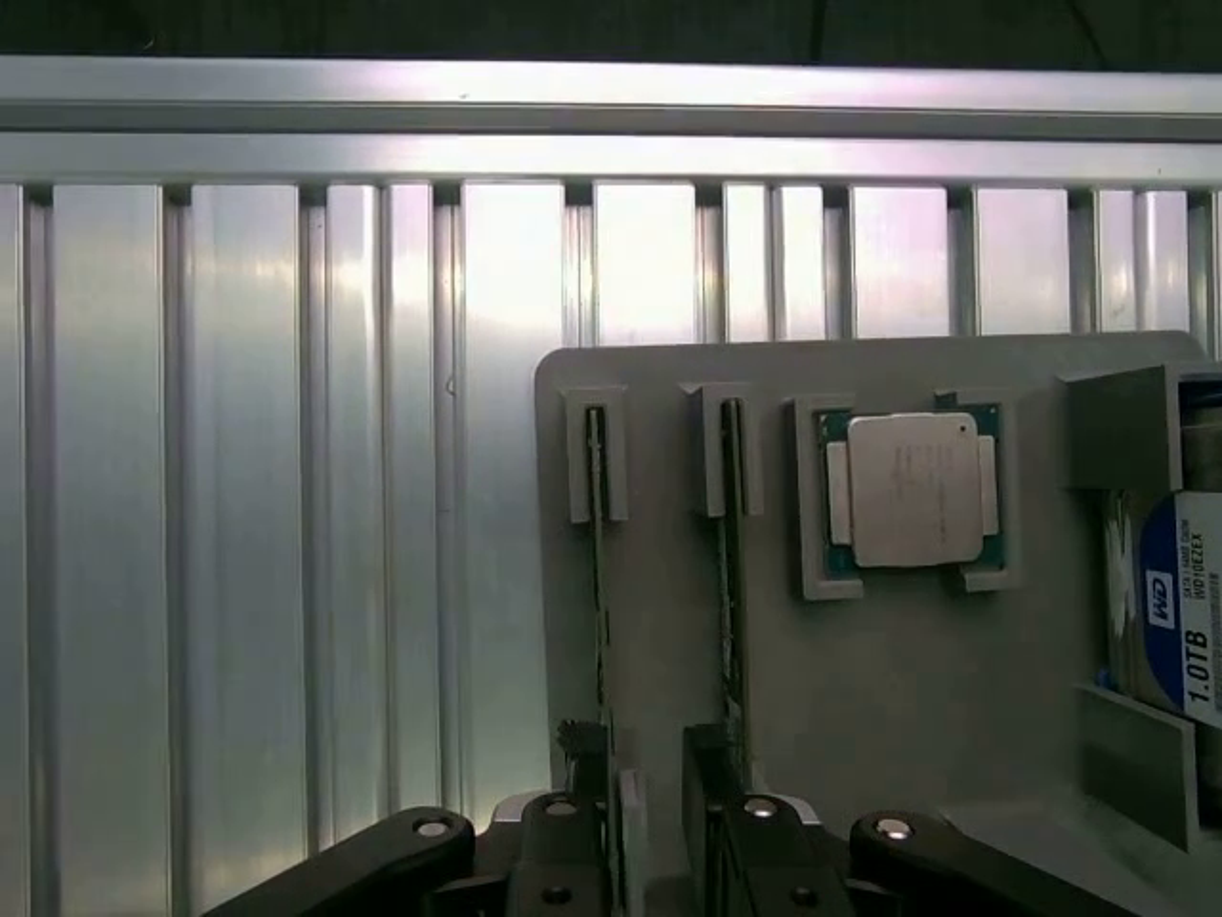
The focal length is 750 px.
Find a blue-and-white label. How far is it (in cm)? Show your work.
Location: (1180, 535)
Edge pixels: (1179, 495), (1179, 705)
Span in pixels = 705 - 495 = 210 px
Actual span ≈ 5.6 cm
Distance from the camera = focal length × actual span / span in pixels = 750 × 5.6 / 210 = 20.0 cm
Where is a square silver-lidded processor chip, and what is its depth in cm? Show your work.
Location: (913, 463)
Edge pixels: (911, 413), (919, 566)
Span in pixels = √((919 - 911)² + (566 - 413)²) = 153 px
Actual span ≈ 4.3 cm
Distance from the camera = focal length × actual span / span in pixels = 750 × 4.3 / 153 = 21.1 cm
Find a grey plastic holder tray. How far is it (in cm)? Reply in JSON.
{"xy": [913, 688], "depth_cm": 22.3}
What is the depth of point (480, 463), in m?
0.225
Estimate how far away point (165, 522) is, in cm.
22.1
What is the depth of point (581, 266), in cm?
23.2
